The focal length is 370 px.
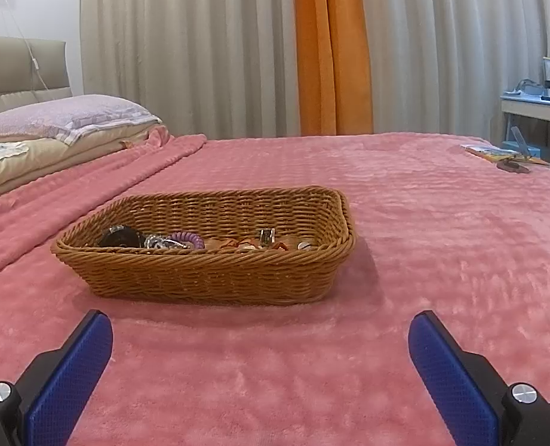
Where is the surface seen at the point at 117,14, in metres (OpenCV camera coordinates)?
(-0.998, -1.331, 1.924)

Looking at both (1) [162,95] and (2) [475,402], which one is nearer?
(2) [475,402]

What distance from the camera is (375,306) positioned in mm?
301

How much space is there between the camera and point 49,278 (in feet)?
1.220

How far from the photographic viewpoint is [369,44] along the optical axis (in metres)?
1.918

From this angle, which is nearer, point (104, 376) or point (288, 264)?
point (104, 376)

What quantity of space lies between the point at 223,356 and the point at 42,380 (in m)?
0.195

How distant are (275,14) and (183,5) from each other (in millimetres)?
556

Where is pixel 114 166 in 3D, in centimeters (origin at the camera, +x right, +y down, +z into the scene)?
(-45.3, -15.9, 97.0)

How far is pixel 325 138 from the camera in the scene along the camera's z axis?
1.390m

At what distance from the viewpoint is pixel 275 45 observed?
191.8 cm

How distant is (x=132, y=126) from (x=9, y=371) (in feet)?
3.954

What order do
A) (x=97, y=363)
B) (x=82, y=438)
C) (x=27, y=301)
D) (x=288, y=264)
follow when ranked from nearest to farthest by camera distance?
(x=97, y=363), (x=82, y=438), (x=288, y=264), (x=27, y=301)

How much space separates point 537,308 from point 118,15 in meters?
2.496

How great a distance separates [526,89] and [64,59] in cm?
255.6

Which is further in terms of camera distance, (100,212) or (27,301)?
(100,212)

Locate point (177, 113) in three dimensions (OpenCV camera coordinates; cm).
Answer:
(-58.4, -65.6, 208.9)

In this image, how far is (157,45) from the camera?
77.67 inches

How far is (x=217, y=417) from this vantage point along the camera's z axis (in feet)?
0.643

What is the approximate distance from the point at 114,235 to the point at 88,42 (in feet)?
7.457

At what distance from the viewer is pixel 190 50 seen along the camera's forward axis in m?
1.966

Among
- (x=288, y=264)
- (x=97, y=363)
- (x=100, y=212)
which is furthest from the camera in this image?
(x=100, y=212)

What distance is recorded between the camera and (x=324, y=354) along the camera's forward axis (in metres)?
0.248
